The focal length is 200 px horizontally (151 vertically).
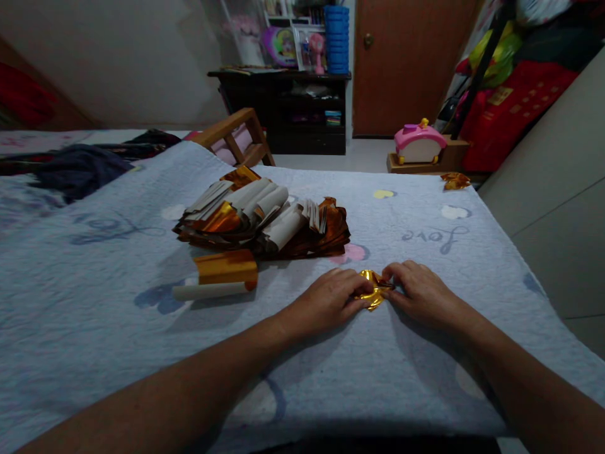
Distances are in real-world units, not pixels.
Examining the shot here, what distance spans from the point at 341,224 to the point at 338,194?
182mm

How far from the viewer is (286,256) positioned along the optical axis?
1.193 feet

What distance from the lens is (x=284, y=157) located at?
1.802m

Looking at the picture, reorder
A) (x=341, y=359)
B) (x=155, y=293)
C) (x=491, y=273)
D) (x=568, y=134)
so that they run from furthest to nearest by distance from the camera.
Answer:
(x=568, y=134)
(x=155, y=293)
(x=491, y=273)
(x=341, y=359)

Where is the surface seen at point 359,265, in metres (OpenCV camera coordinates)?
(0.098, 0.090, 0.329)

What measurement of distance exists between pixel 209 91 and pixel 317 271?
280.0cm

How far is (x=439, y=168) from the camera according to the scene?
0.882m

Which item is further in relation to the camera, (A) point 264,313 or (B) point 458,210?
(B) point 458,210

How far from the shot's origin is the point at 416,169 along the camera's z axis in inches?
36.89

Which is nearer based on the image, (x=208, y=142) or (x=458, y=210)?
(x=458, y=210)

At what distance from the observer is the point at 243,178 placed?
435 millimetres

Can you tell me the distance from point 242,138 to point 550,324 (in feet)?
3.792

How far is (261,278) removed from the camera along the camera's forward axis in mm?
349

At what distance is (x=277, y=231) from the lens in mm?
307

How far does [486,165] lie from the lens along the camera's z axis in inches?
28.71

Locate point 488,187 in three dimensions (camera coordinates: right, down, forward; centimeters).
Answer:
(94.1, -27.0, 79.5)

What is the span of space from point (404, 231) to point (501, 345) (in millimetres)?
257

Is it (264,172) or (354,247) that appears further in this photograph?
(264,172)

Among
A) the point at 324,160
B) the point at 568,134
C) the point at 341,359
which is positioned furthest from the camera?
the point at 324,160

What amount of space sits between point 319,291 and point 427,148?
100.6cm

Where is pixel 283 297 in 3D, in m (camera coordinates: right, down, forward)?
(-0.024, 0.141, 0.315)

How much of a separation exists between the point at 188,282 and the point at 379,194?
44.5 cm

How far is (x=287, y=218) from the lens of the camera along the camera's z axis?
1.078ft
